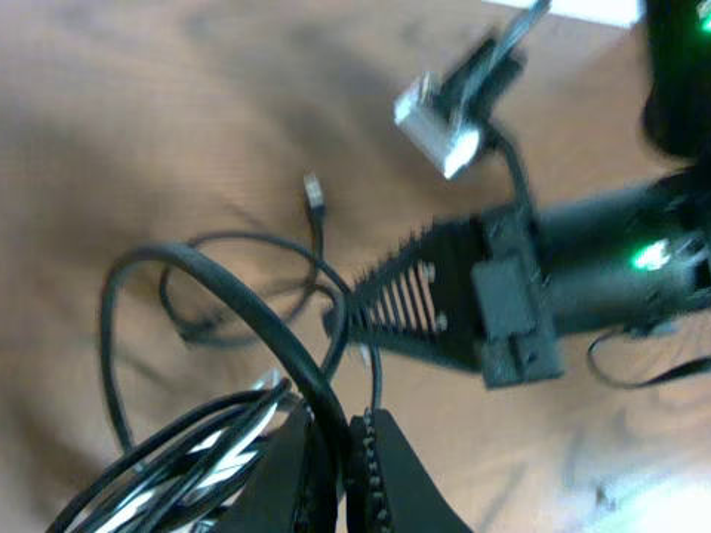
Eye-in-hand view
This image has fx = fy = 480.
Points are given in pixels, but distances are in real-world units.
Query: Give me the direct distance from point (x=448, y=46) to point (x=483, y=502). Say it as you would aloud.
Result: Forty-eight centimetres.
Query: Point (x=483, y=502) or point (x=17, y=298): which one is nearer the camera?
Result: Point (x=17, y=298).
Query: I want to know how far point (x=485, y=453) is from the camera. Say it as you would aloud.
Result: Forty centimetres.
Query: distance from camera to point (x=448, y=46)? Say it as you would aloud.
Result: Fifty-seven centimetres.
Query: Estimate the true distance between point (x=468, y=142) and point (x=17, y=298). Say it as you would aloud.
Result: Twenty-seven centimetres.
